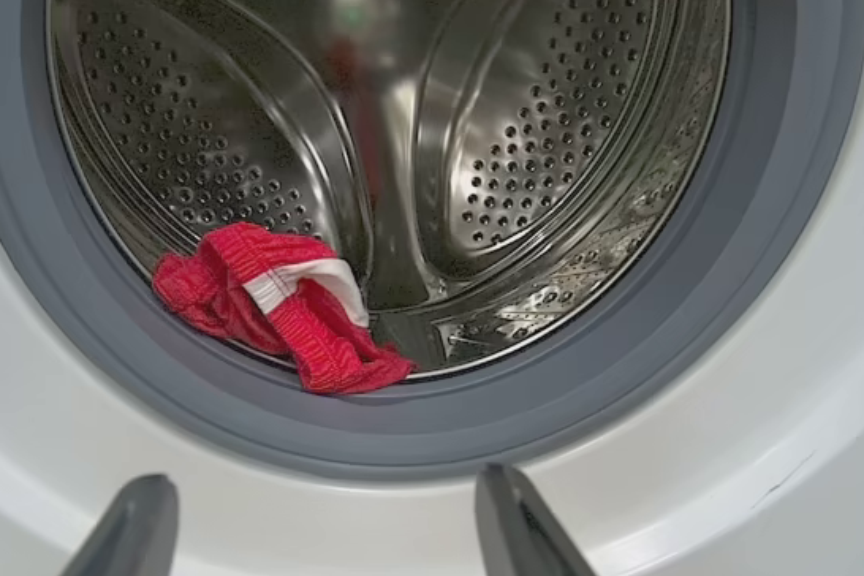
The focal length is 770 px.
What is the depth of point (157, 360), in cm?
31.1
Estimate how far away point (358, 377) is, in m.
0.38
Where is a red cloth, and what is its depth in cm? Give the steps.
Position in the image: (304, 328)
Edges: (198, 251), (410, 369)
Span in pixels = √((410 - 198)² + (369 - 251)²) = 243 px
Real span ≈ 11.8 cm
Distance = focal length · real span / span in pixels = 770 · 11.8 / 243 = 37.4 cm
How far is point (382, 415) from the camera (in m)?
0.35
